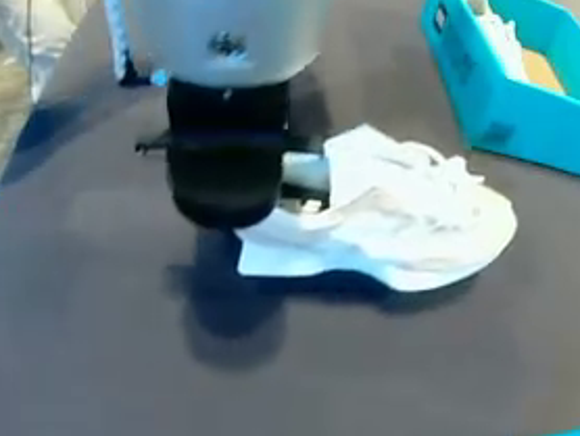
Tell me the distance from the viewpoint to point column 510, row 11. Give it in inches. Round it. 30
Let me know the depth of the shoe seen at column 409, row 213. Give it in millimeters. 390
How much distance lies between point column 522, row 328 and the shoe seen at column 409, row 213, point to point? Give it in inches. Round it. 9
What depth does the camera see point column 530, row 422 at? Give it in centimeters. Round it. 40
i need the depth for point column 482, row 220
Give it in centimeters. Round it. 43
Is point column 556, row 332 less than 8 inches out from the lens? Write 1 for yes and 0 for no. 0
